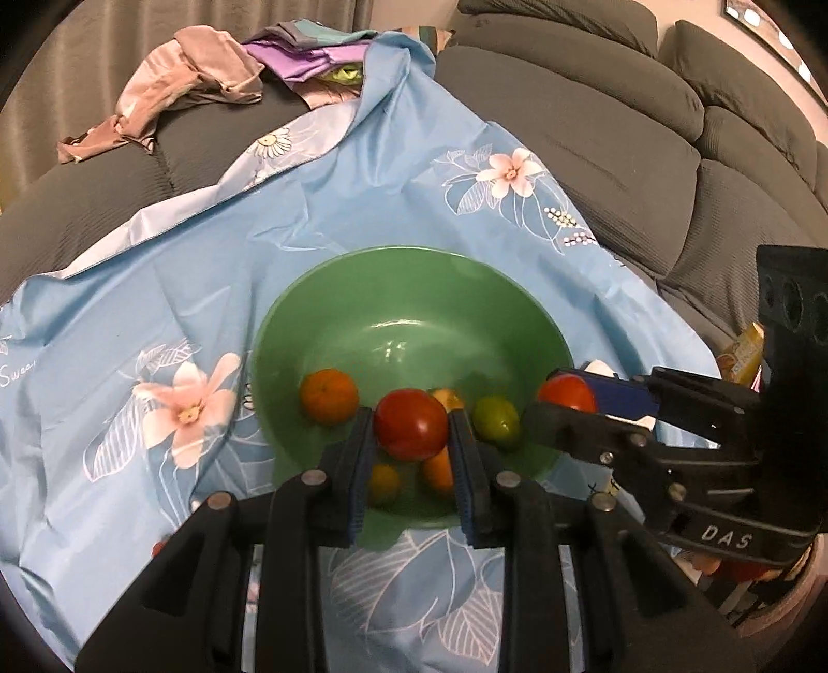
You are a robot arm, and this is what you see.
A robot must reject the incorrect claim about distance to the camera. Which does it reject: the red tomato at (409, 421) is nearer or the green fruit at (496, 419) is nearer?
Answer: the green fruit is nearer
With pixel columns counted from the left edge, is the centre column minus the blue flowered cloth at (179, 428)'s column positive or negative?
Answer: positive
